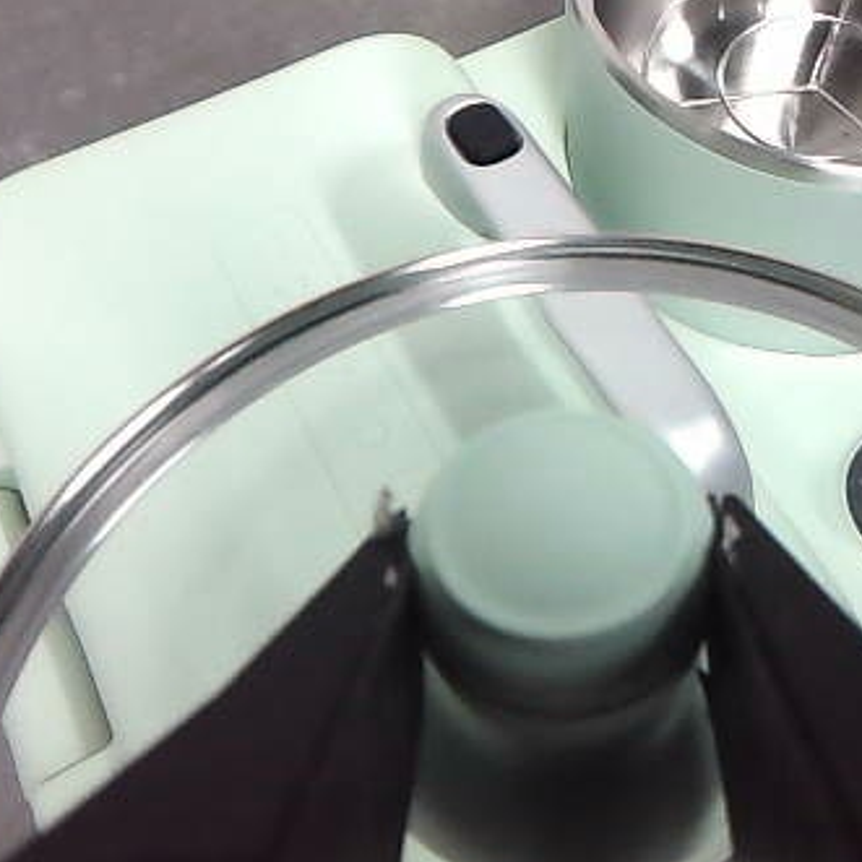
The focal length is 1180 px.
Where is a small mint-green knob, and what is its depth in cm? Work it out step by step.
Location: (563, 527)
Edge pixels: (536, 713), (576, 416)
Size in pixels = sqrt((576 - 536)**2 + (713 - 416)**2) = 300 px
Actual size ~ 2.9 cm
Depth = focal length * actual size / size in pixels = 1180 * 2.9 / 300 = 11.4 cm
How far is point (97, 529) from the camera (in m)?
0.16
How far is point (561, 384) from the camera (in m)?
0.31
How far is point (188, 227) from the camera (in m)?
0.34
